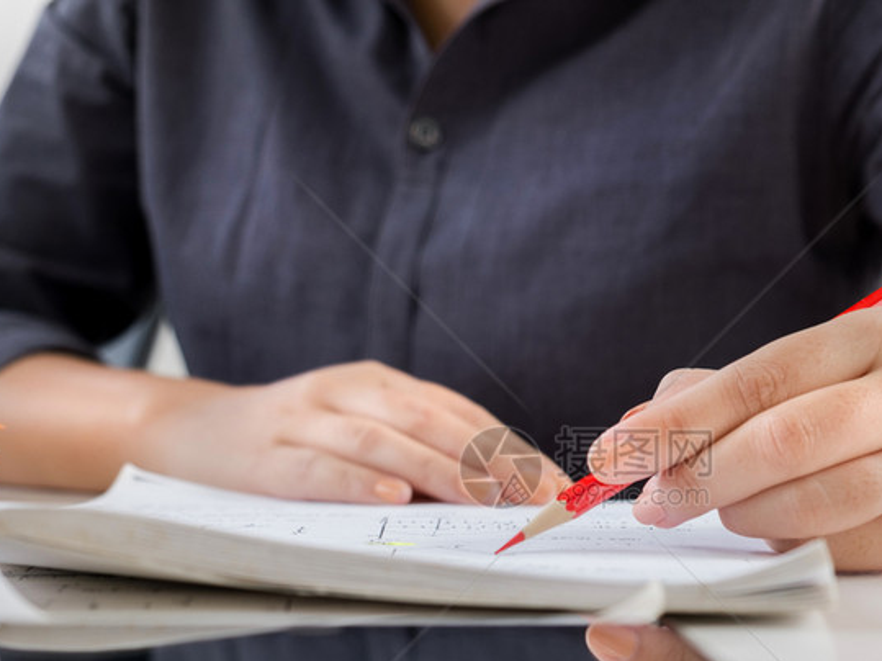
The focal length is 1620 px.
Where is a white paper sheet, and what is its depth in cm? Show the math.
Pixel: (460, 535)
Endpoints: (92, 501), (774, 560)
Size in the image = sqrt((774 - 92)^2 + (560 - 501)^2) = 685 px
Physical size: about 19.2 cm
Distance from the camera = focal length * physical size / size in the image = 1620 * 19.2 / 685 = 45.4 cm
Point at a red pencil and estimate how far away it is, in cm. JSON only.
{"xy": [879, 298], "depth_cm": 45.4}
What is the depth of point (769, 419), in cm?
41.0
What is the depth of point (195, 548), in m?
0.376
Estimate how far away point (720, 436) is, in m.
0.414
